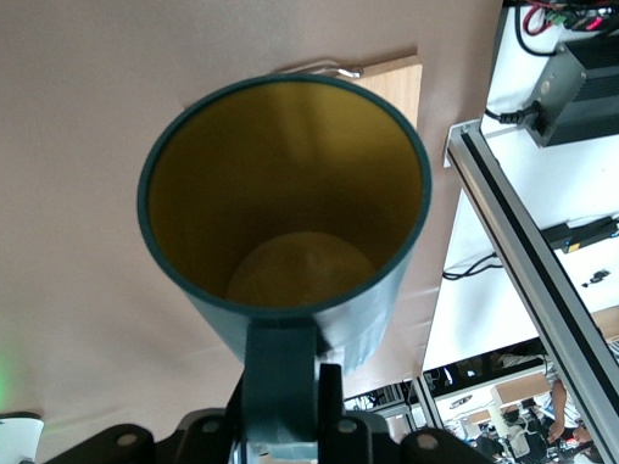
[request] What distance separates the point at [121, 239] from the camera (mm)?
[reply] 612 millimetres
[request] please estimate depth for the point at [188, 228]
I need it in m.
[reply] 0.162 metres
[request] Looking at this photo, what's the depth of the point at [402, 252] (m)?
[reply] 0.120 metres
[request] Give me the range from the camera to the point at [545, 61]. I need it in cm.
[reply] 54.2 centimetres
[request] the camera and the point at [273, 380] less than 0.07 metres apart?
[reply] No
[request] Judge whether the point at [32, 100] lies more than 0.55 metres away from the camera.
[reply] No
